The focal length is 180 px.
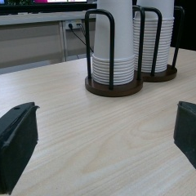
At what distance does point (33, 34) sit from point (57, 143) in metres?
1.439

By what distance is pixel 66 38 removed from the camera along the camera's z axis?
158.7cm

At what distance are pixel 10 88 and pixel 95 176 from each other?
25.1 centimetres

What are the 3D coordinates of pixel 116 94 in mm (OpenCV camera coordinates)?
(29, -6, 286)

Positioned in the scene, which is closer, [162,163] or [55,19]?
[162,163]

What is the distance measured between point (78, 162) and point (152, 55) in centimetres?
24.7

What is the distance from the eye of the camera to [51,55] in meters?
1.577

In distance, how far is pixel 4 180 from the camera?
6.4 cm

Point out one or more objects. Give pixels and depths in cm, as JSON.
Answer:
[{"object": "dark double cup holder", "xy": [114, 86], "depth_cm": 29.8}]

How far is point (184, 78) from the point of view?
1.175ft

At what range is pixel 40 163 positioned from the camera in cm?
16.8

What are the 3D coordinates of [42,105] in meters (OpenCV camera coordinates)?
(-0.084, 0.012, 0.267)

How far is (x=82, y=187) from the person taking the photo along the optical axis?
0.145m

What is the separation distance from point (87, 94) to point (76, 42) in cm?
146.2

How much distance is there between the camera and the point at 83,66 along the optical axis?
44.0cm

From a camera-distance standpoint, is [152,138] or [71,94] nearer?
[152,138]

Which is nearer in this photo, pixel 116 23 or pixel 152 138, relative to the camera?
pixel 152 138

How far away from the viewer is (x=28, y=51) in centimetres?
145.5
